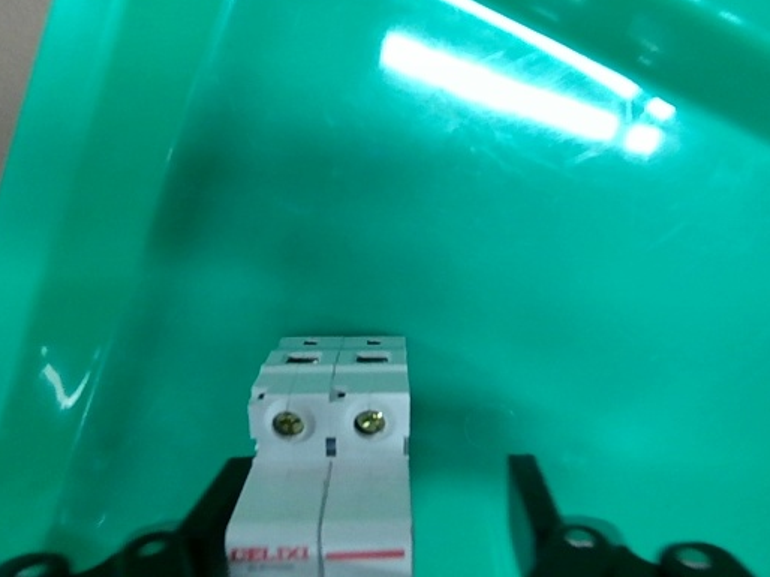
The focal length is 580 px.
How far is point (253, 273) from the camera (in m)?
0.161
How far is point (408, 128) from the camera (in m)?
0.153
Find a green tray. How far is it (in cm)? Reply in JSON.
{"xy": [613, 282], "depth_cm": 16.5}
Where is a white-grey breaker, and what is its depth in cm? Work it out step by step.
Position in the image: (322, 492)
Endpoints: (246, 480), (409, 480)
Apparent size = 409 − 246 = 163 px
Actual size ≈ 3.5 cm
Depth = focal length × actual size / apparent size = 580 × 3.5 / 163 = 12.5 cm
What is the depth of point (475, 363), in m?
0.169
